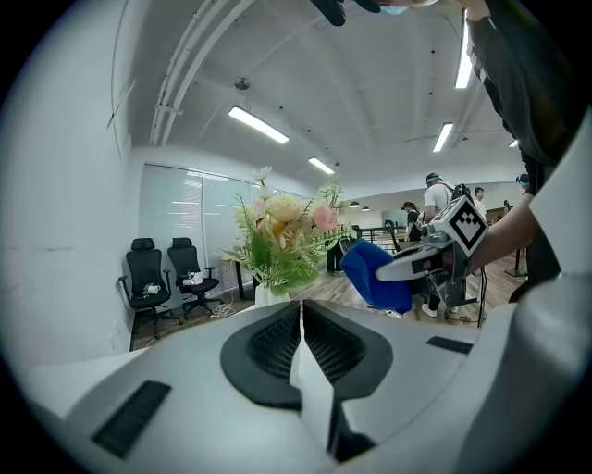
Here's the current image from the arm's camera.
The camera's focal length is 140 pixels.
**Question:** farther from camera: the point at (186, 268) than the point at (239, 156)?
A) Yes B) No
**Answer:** B

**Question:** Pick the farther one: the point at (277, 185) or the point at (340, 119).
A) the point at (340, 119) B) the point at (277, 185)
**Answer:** B

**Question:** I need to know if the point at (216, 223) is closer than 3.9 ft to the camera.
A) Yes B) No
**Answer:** B

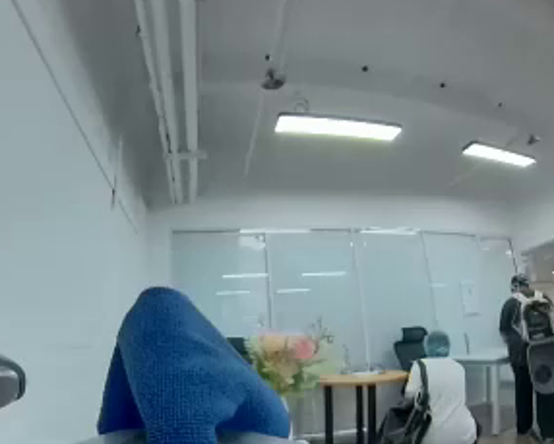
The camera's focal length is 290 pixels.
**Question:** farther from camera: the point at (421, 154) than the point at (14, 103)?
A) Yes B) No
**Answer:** A

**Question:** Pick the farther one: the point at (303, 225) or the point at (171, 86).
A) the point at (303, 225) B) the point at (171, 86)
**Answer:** A

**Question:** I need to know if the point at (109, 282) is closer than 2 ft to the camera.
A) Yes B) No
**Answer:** B

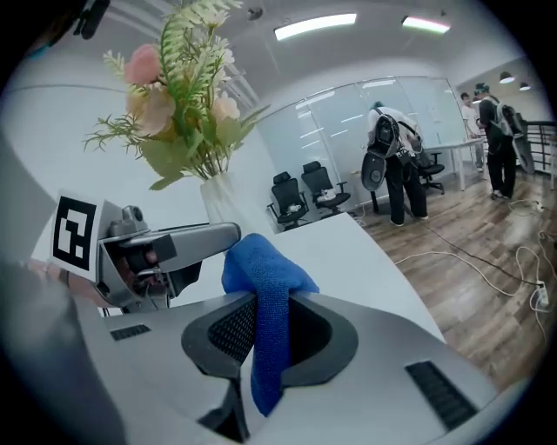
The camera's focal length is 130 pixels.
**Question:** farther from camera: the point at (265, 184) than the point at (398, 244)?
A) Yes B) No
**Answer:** A

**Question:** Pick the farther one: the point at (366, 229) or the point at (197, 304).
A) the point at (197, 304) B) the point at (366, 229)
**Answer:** B

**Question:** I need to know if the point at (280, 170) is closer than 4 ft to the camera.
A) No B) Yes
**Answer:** A

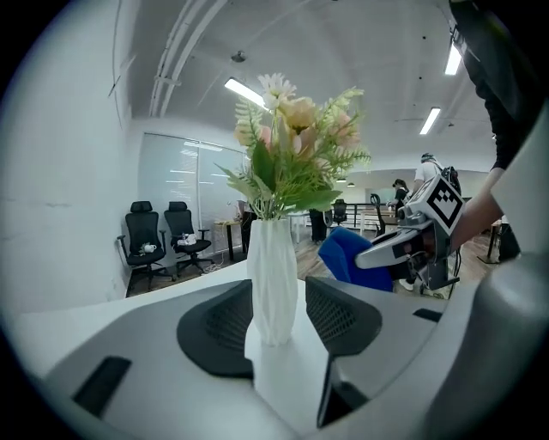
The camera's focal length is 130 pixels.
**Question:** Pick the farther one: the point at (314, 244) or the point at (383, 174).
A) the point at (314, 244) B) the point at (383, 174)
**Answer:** B

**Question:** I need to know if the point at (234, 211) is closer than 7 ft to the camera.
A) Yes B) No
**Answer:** B

